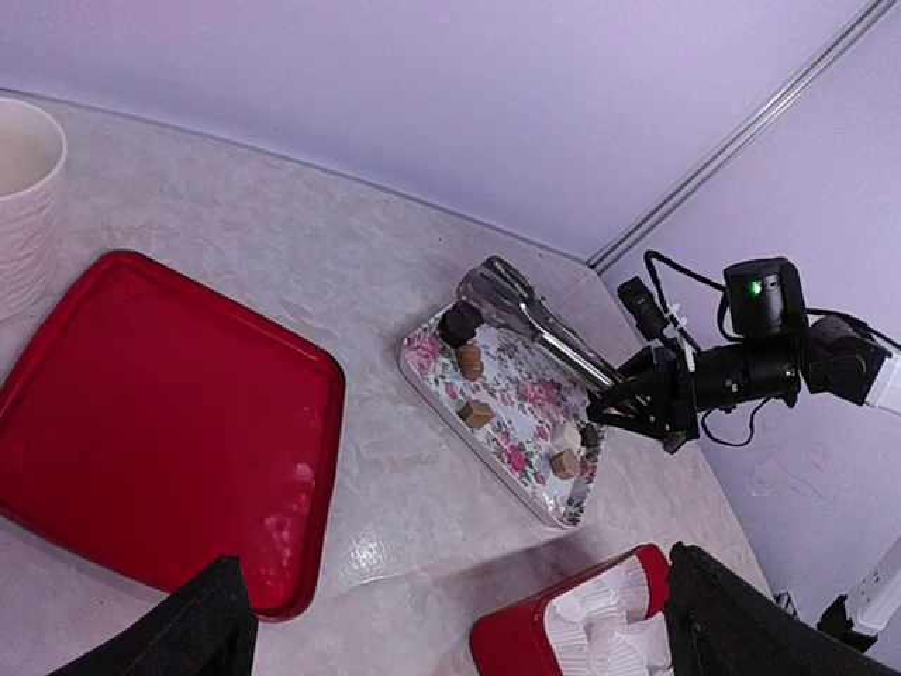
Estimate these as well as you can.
Sorting detections by x descending, would the white ribbed mug at <38, 200> come before or after an object sitting exactly at the image centre?
Answer: after
If the camera turned away from the white ribbed mug at <38, 200> by mistake, from which edge of the view would the white ribbed mug at <38, 200> leave, right or left?
Answer: left
